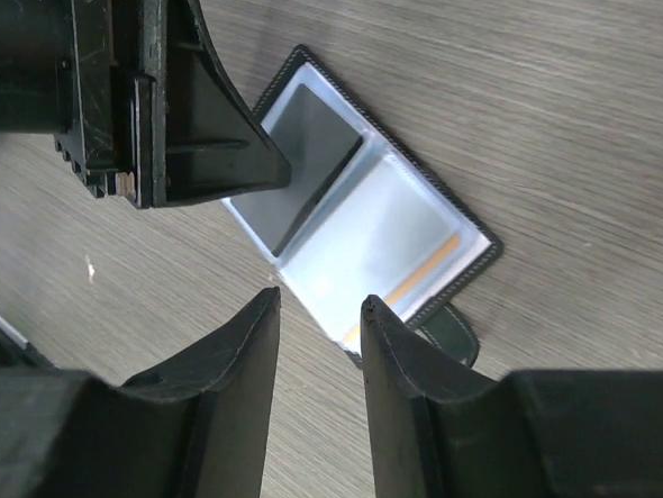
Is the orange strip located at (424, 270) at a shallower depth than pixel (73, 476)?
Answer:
no
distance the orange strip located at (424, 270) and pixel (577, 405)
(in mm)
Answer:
Best guess: 189 millimetres.
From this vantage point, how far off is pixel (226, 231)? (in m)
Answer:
That's 0.282 metres.
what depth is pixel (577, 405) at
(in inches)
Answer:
Looks like 1.3 inches.
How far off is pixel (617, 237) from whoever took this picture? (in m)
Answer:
Somewhere near 0.193 metres.
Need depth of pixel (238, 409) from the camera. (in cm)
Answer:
I'd say 7.8 centimetres.
